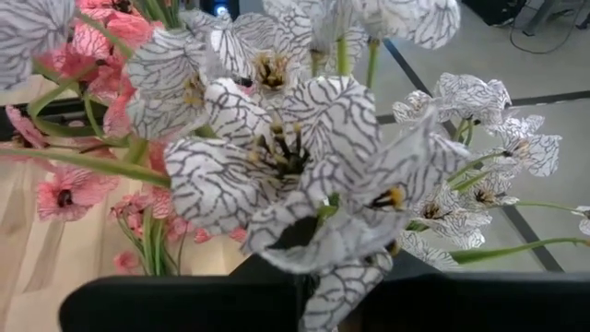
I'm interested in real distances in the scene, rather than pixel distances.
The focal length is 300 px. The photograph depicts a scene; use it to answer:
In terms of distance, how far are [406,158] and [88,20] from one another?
14.2cm

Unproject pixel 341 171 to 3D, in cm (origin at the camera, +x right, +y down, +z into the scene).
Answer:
(1.1, 0.2, 6.8)

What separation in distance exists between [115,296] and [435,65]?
245.2 centimetres

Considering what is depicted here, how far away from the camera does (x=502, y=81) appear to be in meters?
2.066

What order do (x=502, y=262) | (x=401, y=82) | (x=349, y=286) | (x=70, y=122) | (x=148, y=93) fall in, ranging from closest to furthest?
(x=349, y=286) → (x=148, y=93) → (x=70, y=122) → (x=502, y=262) → (x=401, y=82)

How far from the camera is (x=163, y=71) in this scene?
4.11 inches

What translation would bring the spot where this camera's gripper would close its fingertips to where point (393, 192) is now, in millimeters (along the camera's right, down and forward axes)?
(12, -12, -42)

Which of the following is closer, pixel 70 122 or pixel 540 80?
pixel 70 122

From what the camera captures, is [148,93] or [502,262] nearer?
[148,93]

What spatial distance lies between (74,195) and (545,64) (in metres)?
2.976

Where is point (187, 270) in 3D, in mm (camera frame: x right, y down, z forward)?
(-145, 148, 409)

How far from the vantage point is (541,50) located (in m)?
2.324

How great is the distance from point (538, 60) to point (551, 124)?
28.22 inches

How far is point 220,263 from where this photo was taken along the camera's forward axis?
16.42 inches

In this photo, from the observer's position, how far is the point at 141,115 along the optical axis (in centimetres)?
10.8

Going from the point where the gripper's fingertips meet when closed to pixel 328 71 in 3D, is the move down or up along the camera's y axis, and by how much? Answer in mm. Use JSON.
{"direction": "up", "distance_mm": 52}

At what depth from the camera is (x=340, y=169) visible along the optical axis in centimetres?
6.8

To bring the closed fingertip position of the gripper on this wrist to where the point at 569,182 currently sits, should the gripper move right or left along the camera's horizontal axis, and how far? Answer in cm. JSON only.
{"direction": "right", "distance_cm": 146.1}

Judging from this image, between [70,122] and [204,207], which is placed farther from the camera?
[70,122]

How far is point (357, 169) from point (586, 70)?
3.102m

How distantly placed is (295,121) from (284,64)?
1.48 inches

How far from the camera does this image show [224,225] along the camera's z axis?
0.071 meters

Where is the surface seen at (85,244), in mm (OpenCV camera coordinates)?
(-296, 117, 421)

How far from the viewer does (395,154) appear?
6.5 cm

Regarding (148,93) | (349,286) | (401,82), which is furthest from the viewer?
(401,82)

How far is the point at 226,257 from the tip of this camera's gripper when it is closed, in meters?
0.349

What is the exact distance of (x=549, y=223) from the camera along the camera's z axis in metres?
1.427
